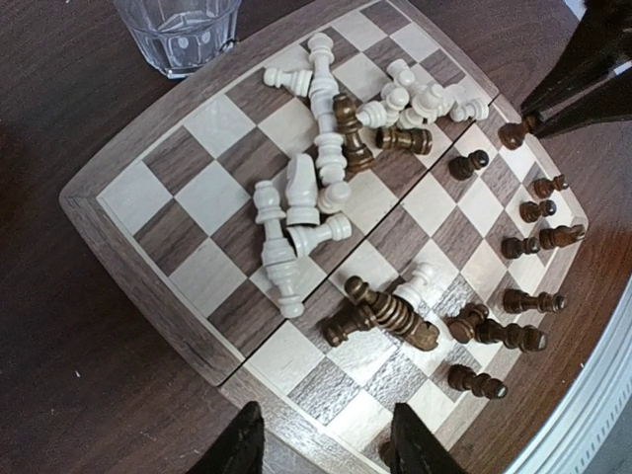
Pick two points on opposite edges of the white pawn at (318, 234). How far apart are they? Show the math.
Actual span ≈ 3.1 cm
Endpoints: (293, 243), (350, 224)
Span in the image = √((350 − 293)² + (243 − 224)²) = 60 px
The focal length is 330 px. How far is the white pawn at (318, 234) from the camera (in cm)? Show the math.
Depth = focal length × actual span ÷ span in the image = 330 × 3.1 ÷ 60 = 17.1 cm
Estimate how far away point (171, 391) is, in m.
0.174
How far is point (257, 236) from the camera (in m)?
0.171
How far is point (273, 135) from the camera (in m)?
0.179
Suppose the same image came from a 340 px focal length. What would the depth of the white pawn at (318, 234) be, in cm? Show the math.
Depth = focal length × actual span ÷ span in the image = 340 × 3.1 ÷ 60 = 17.6 cm
